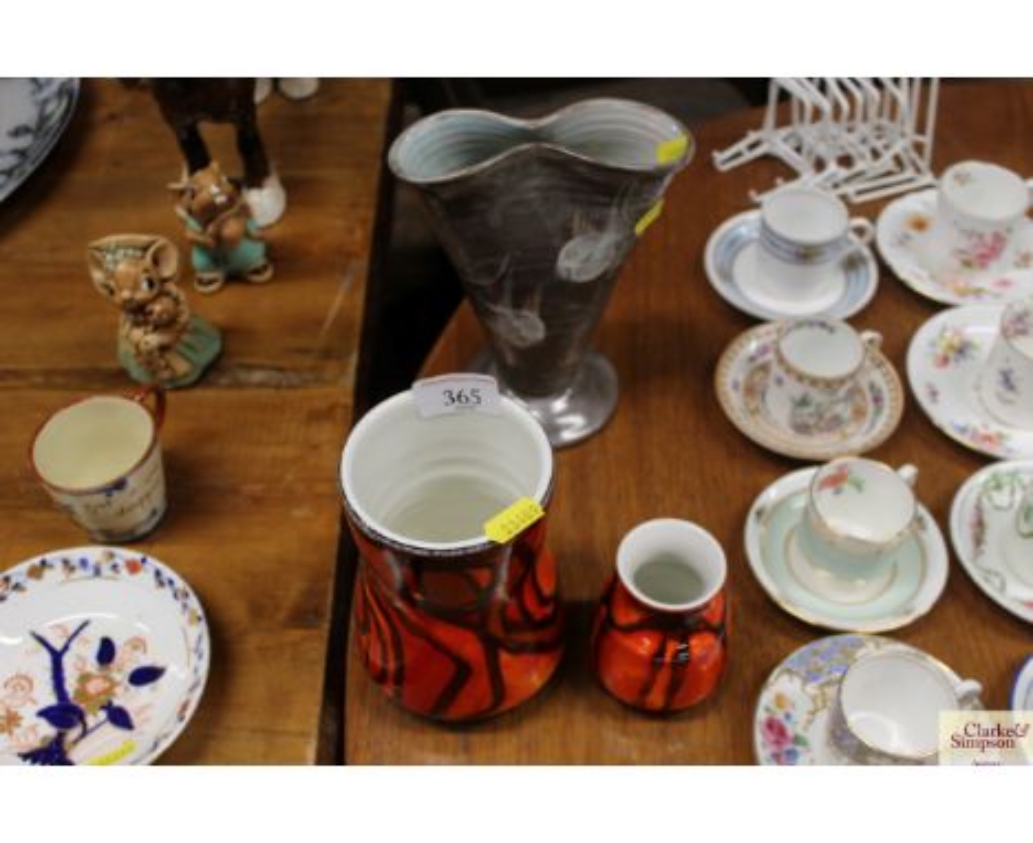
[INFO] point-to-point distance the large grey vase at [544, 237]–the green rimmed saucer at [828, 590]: 26.4 cm.
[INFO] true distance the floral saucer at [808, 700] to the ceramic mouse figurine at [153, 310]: 47.1 cm.
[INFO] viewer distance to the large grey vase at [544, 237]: 95.3 cm.
